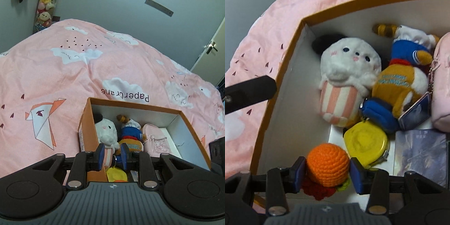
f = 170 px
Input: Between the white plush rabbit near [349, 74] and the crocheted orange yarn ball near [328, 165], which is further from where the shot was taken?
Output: The white plush rabbit is deeper.
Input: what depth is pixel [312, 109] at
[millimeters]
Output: The depth is 209mm.
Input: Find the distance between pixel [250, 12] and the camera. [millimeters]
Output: Maybe 1085mm.
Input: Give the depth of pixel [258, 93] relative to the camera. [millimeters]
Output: Roughly 102mm.
